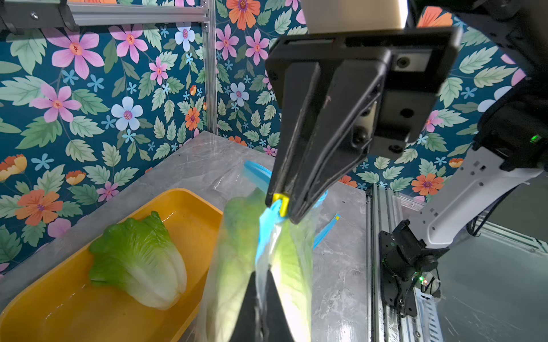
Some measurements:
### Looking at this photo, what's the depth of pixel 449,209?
33.2 centimeters

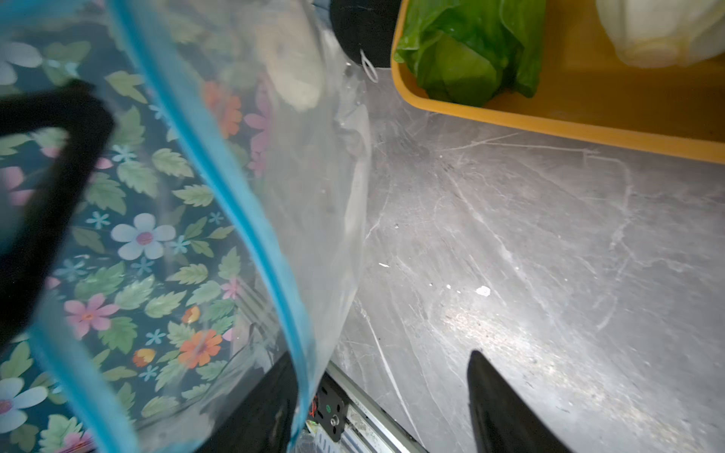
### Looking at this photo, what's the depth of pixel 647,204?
17.4 centimeters

